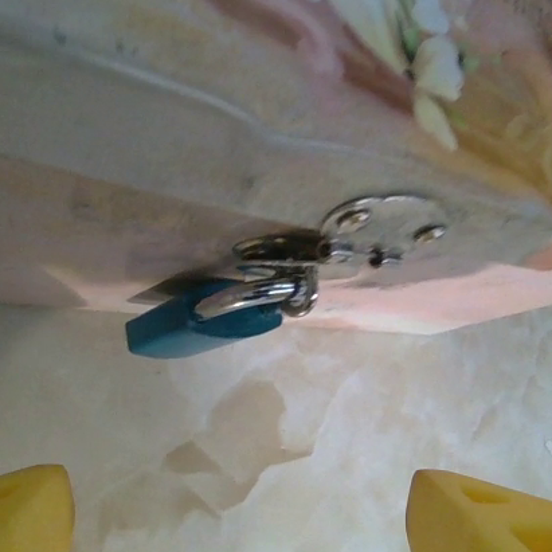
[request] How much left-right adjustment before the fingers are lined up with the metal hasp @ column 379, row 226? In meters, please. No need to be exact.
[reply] 0.02 meters right or so.
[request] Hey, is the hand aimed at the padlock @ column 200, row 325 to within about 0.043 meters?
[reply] yes
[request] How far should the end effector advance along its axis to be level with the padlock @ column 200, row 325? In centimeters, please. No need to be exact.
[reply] Close to 2 centimeters.
